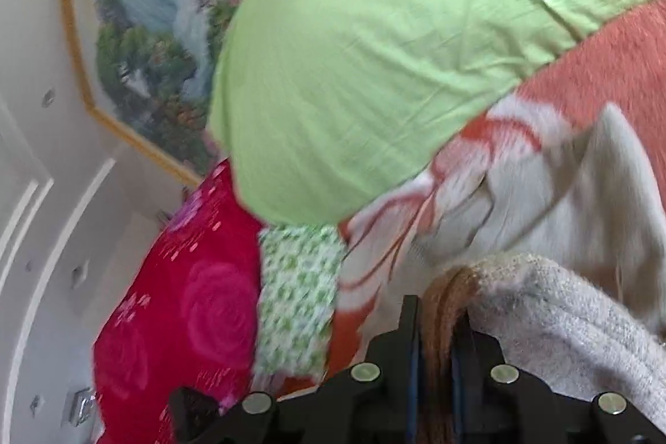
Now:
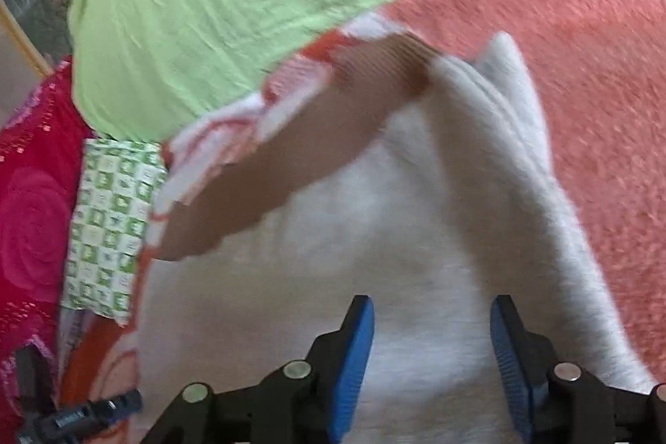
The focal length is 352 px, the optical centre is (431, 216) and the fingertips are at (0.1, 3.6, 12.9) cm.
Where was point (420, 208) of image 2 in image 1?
[586, 248]
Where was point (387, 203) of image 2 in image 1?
[566, 251]
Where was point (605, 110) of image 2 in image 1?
out of view
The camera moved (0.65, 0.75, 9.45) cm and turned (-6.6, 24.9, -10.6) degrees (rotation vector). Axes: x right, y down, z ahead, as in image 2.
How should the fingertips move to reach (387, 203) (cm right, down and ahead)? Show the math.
Match in image 1: (566, 251)
Lens distortion: too large to triangulate
Depth by eye ≈ 21.2 cm
Right of the camera = (x - centre x) × depth / focal length = (387 - 431) × 21.2 / 352 = -2.6 cm
Down from the camera = (y - centre y) × depth / focal length = (203 - 216) × 21.2 / 352 = -0.8 cm
Offset = (right, down, depth) - fingertips = (-2.6, -0.8, 21.2) - (0.1, 3.6, 12.9) = (-2.7, -4.4, 8.3) cm
Would the fingertips close on that exact spot? no
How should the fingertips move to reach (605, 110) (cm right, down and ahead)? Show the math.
Match in image 1: out of view, so can't triangulate
Depth by eye ≈ 17.1 cm
Right of the camera ≈ 9.6 cm
Down from the camera ≈ -5.9 cm
Offset = (right, down, depth) - fingertips = (9.6, -5.9, 17.1) - (0.1, 3.6, 12.9) = (9.5, -9.5, 4.2) cm
Would the fingertips close on that exact spot? no
